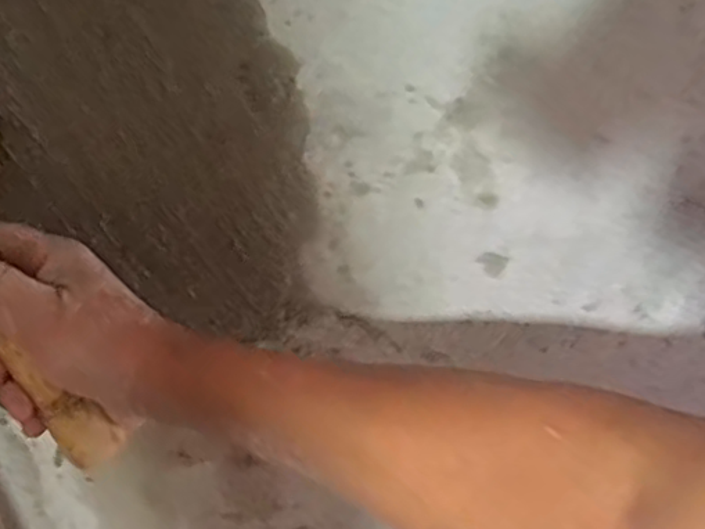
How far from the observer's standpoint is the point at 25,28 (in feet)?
1.25

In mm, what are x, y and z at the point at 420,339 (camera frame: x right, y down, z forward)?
(47, 53, 557)

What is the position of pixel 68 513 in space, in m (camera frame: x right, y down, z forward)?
(-0.264, 0.232, 0.693)

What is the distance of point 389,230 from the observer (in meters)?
0.49

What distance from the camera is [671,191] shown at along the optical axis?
0.48 m

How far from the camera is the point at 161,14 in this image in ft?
1.25

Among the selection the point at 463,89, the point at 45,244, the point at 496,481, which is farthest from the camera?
the point at 463,89

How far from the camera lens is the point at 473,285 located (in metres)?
0.52

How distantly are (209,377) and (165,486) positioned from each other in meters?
0.35

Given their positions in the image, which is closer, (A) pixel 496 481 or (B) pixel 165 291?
(A) pixel 496 481

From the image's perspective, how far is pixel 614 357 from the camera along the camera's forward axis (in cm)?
57.8

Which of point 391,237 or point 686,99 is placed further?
point 391,237

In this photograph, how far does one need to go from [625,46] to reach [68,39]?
0.943ft

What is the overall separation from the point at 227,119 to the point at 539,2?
0.17 m

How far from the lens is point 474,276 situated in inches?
20.36

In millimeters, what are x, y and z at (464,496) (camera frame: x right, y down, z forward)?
(49, 102, 350)

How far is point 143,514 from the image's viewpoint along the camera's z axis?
0.70 m

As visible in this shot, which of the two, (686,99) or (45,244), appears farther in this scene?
(686,99)

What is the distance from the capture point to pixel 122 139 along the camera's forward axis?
431 mm

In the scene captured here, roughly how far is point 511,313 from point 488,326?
0.073 feet

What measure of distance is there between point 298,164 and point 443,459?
7.50 inches

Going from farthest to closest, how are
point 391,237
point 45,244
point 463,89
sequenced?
point 391,237
point 463,89
point 45,244
